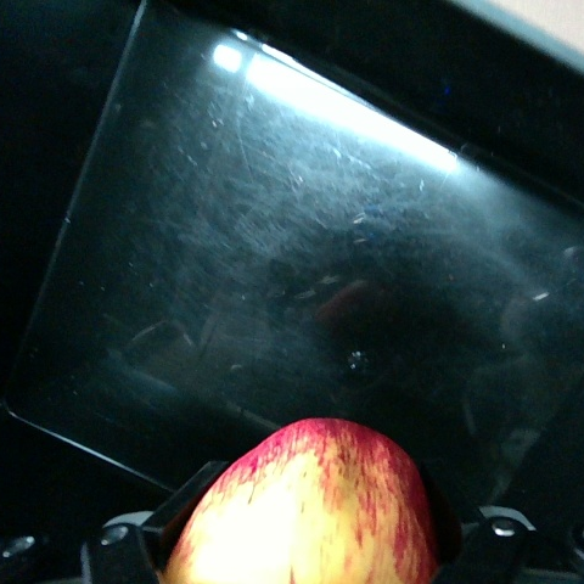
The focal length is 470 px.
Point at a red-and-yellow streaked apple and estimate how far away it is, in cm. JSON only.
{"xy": [312, 517], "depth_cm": 9.5}
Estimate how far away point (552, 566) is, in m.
0.097
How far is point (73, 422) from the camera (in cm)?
24.3
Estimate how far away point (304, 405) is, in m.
0.232
